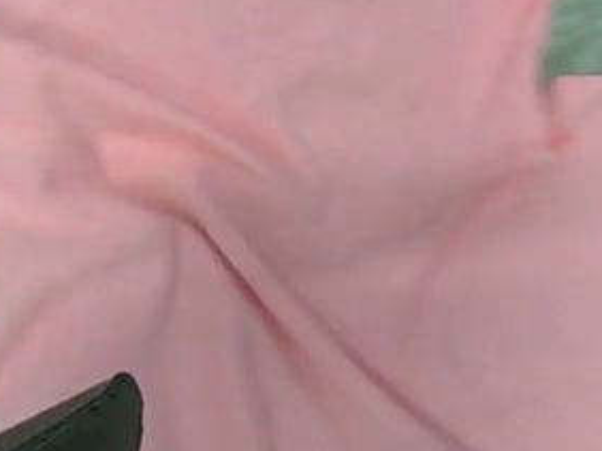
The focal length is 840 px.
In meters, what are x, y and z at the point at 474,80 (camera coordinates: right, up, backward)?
(0.062, 0.052, -0.299)

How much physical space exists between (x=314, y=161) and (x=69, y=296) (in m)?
0.09

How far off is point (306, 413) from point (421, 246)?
71 mm

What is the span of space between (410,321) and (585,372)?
0.08m

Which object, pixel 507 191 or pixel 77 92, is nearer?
pixel 77 92

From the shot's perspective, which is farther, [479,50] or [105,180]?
[479,50]

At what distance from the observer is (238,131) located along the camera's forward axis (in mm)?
279

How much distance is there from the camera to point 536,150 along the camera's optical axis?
30.6 centimetres

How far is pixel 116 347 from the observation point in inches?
10.70

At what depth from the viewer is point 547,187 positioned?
0.31m

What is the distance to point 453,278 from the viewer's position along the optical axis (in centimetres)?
30.0

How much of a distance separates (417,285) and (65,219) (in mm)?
119

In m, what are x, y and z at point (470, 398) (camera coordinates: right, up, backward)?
(0.063, -0.065, -0.304)

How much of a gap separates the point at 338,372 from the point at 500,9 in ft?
0.47

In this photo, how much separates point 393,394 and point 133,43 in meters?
0.14

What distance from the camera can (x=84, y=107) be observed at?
0.27m

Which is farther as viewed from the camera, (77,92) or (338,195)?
(338,195)

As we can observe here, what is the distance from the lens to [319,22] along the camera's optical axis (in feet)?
0.93

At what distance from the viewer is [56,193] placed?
0.872ft

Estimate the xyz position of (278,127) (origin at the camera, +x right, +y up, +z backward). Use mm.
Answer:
(-7, 32, -282)

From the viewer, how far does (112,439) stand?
0.14 m
